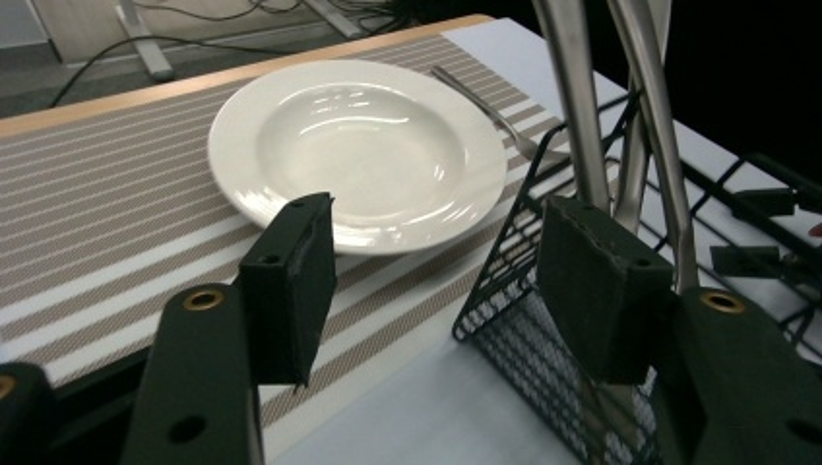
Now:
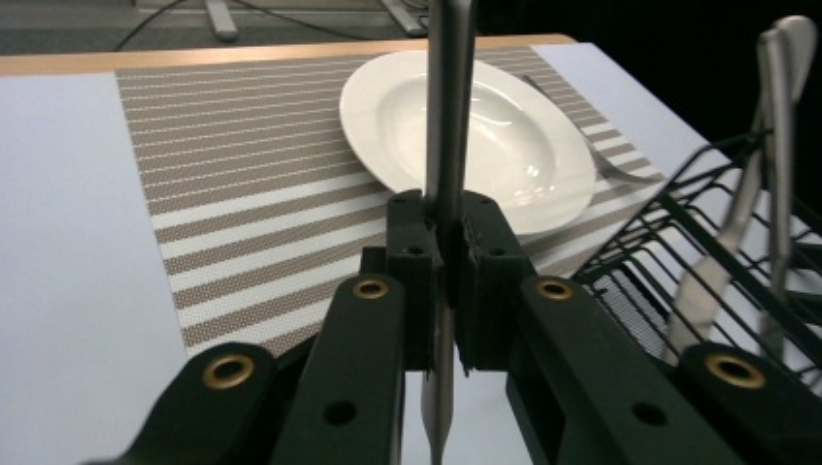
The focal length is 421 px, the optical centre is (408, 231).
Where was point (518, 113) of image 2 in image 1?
[420, 109]
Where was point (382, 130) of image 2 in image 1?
[266, 159]
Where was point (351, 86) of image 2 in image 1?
[225, 115]
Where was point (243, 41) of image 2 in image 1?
[179, 78]
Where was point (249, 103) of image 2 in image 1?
[119, 156]
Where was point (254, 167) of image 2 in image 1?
[125, 228]
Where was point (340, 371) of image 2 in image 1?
on the gripper
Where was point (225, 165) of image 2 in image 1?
[90, 232]
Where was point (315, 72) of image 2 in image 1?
[197, 107]
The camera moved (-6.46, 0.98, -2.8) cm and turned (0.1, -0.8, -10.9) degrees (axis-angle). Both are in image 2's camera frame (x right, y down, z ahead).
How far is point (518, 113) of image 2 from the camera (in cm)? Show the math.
Same point in image 1: (420, 109)
Lens distortion: small
With the camera's turn undone = (420, 109) rotated by (-0.1, 0.8, 10.9) degrees = (449, 115)
Disparity in x = 449 − 518 = -69 px
Pixels from centre = 449 − 408 = 41 px
Depth = (focal length × move right − pixels from centre × move ahead) ÷ disparity = (421 × (-6.46) − 41 × (-2.8)) ÷ (-69) = (-2719.66 − (-114.8)) ÷ (-69) = -2604.86 ÷ (-69) = 37.8 cm
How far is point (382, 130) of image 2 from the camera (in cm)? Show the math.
Same point in image 1: (266, 159)
Lens distortion: small
With the camera's turn undone = (266, 159) rotated by (-0.1, 0.8, 10.9) degrees = (289, 135)
Disparity in x = 289 − 382 = -93 px
Pixels from centre = 289 − 408 = -119 px
Depth = (focal length × move right − pixels from centre × move ahead) ÷ disparity = (421 × (-6.46) − (-119) × (-2.8)) ÷ (-93) = (-2719.66 − 333.2) ÷ (-93) = -3052.86 ÷ (-93) = 32.8 cm
